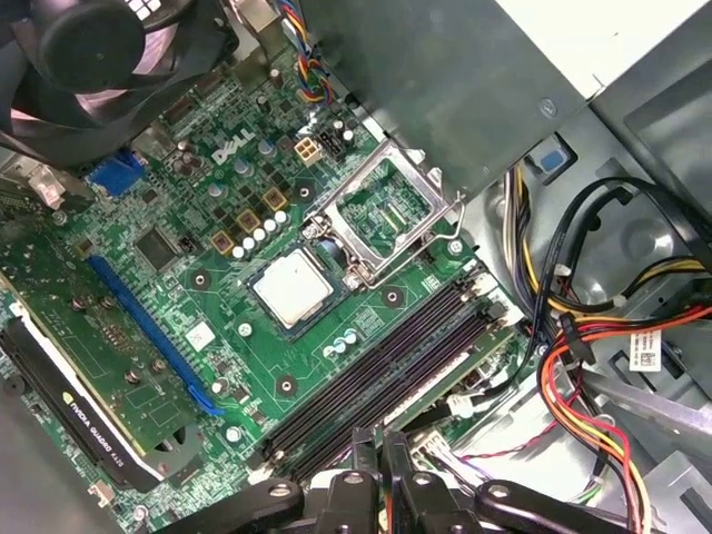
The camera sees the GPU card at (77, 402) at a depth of 170 mm.
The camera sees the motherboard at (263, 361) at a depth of 240 mm.
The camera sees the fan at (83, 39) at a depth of 141 mm.
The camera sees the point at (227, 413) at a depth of 239 mm.
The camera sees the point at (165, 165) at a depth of 246 mm.
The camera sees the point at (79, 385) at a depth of 170 mm.
